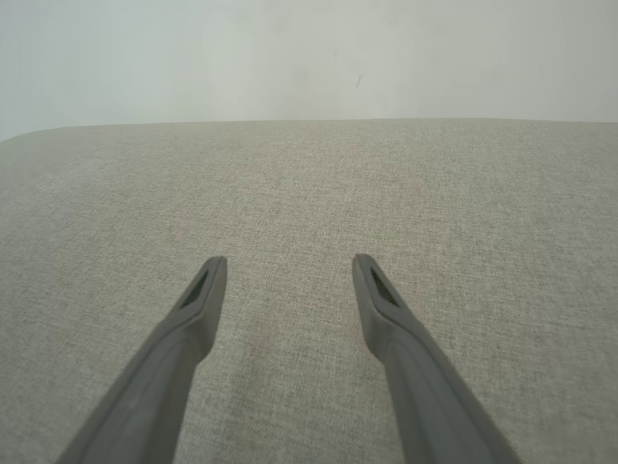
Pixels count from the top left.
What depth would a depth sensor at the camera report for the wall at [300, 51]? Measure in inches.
18.6 inches
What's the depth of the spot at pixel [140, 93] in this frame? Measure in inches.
23.1 inches
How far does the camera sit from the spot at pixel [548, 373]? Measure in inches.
4.1 inches
